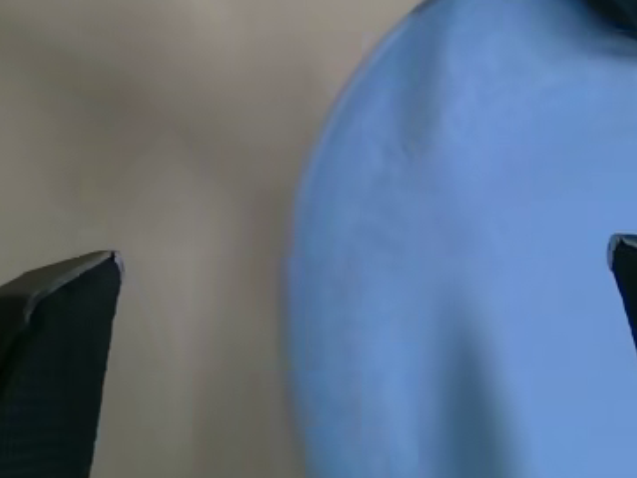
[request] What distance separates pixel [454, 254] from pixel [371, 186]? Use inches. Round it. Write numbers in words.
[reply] One inch.
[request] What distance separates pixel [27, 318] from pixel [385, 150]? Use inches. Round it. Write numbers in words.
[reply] Four inches.
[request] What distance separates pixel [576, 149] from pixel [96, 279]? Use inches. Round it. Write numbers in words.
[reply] Five inches.
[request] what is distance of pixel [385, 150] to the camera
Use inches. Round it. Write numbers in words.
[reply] Six inches.
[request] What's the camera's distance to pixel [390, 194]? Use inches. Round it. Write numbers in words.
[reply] Six inches.
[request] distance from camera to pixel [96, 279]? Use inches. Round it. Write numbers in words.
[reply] Four inches.
